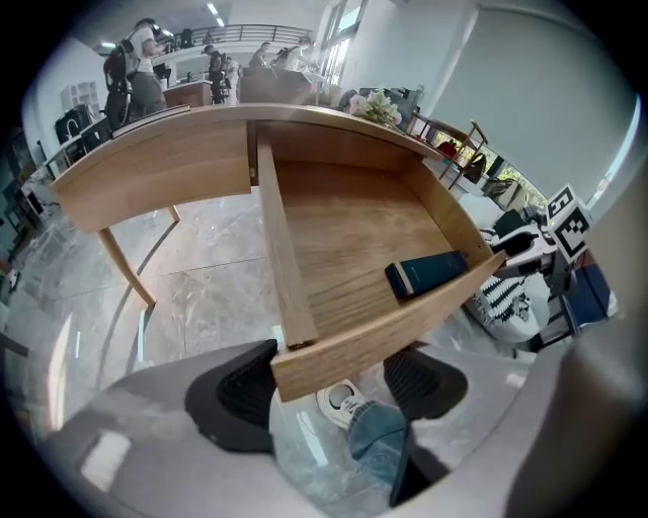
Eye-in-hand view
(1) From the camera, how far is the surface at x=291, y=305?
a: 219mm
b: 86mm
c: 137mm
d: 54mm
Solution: b: 86mm
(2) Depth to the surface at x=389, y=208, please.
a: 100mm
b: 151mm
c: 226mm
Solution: c: 226mm
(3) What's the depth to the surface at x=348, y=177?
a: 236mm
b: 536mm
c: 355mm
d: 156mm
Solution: a: 236mm
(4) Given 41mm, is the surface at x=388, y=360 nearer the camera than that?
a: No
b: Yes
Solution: a: No
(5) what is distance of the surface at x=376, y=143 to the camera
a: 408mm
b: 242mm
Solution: b: 242mm
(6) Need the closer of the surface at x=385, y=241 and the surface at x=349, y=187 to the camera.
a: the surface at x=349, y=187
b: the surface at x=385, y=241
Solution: b: the surface at x=385, y=241
